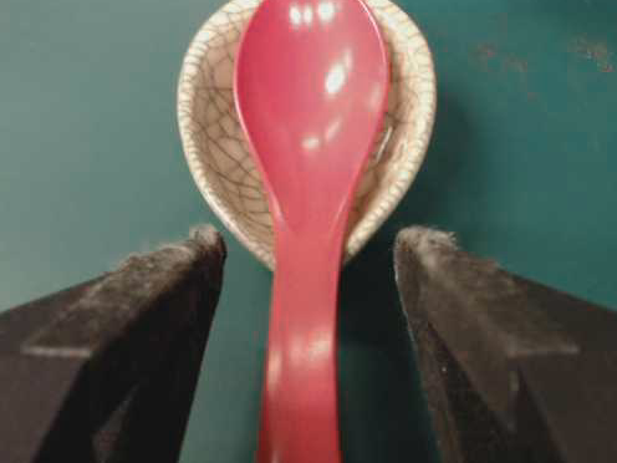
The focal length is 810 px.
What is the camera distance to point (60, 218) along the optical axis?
8.54 inches

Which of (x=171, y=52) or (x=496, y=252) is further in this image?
(x=171, y=52)

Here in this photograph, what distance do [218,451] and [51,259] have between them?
69 mm

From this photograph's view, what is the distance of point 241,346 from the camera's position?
19.5cm

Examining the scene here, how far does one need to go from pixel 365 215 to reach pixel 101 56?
0.112 meters

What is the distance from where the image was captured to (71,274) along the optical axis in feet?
0.679

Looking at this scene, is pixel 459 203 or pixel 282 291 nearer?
pixel 282 291

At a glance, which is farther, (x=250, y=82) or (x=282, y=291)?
(x=250, y=82)

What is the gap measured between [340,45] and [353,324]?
0.073m

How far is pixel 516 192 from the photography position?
8.63 inches

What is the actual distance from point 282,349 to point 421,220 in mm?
72

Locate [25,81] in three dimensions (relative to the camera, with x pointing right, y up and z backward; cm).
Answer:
(-8.5, 4.5, -24.5)

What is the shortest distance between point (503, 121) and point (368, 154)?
6.1 centimetres

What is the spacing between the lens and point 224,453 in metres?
0.181

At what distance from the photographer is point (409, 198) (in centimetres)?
21.9

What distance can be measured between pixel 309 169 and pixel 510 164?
0.065 meters

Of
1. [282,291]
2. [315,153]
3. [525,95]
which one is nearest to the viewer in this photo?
[282,291]

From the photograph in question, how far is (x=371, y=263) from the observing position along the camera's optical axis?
20.7 centimetres

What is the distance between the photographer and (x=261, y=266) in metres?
0.208

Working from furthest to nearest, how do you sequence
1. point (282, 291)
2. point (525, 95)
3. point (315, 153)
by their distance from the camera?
point (525, 95), point (315, 153), point (282, 291)

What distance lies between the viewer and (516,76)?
9.56 inches

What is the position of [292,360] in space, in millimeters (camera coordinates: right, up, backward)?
(-3, -25, -155)

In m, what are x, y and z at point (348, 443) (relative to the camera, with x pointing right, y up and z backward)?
(0.009, -0.048, -0.182)
